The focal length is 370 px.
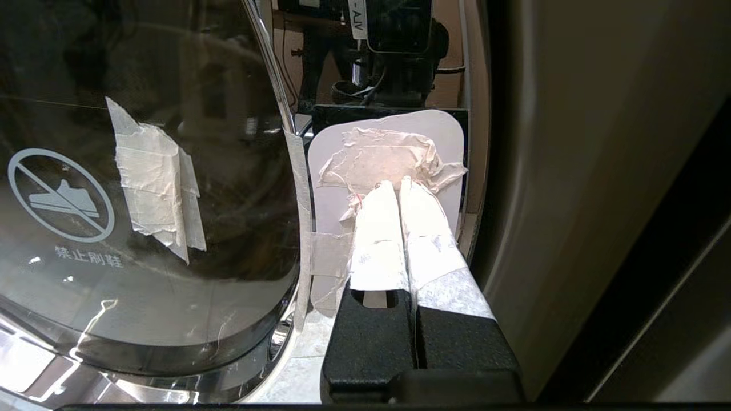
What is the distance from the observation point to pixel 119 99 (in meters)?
0.15

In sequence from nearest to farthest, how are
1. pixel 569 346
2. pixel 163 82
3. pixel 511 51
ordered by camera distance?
pixel 511 51 < pixel 163 82 < pixel 569 346

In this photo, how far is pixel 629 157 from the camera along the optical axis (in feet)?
0.40

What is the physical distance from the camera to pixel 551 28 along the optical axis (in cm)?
9.9

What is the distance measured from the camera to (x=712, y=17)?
3.75 inches

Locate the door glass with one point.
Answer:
[143, 199]

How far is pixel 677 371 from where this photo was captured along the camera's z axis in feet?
0.52

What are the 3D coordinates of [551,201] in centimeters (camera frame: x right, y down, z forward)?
(6.7, -0.1, 13.3)

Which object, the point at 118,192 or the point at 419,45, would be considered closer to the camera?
the point at 419,45

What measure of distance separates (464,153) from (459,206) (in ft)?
0.07

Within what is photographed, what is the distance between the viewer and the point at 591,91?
108mm

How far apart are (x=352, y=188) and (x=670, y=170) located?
0.11m

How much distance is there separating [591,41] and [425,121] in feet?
0.17

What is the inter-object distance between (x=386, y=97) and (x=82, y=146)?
14.1cm

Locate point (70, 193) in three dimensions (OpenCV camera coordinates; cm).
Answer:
(-14.6, -0.5, 18.3)

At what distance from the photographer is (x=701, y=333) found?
0.15 m

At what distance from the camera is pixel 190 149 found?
0.16 meters

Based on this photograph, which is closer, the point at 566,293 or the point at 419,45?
the point at 419,45
